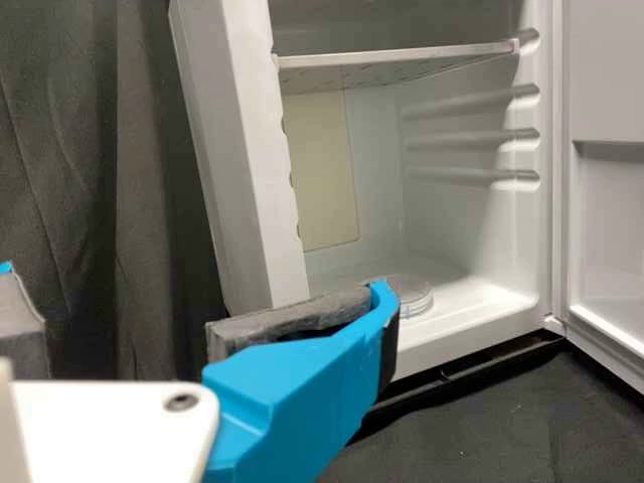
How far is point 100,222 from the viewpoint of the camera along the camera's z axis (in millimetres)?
773

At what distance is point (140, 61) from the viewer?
0.712 metres

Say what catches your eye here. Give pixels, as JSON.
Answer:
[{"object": "dish", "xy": [413, 298]}]
